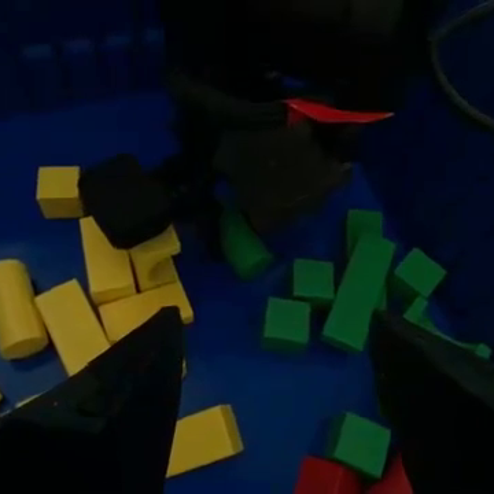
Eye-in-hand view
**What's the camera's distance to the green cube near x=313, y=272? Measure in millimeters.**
326

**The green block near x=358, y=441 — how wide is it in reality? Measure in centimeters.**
4

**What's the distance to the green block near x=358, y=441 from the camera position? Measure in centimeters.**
28

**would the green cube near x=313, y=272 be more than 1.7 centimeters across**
yes

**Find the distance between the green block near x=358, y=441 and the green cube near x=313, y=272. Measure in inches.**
5

